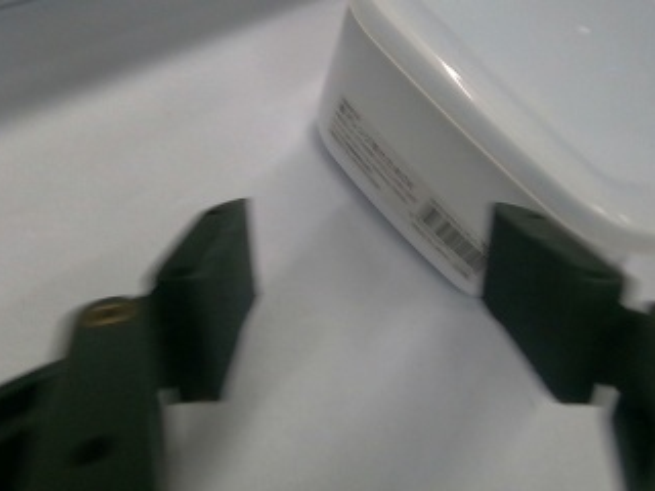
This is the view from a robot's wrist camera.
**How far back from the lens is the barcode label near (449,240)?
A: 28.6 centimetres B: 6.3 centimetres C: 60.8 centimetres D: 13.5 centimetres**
D

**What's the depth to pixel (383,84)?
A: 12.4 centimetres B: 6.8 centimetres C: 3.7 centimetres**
A

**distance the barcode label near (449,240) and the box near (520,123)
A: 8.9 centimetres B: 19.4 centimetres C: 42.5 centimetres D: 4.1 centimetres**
D

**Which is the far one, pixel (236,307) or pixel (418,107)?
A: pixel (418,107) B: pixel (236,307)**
A

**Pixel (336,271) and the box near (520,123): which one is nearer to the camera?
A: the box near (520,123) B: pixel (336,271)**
A

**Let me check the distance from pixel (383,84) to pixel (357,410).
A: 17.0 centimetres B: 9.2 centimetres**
B

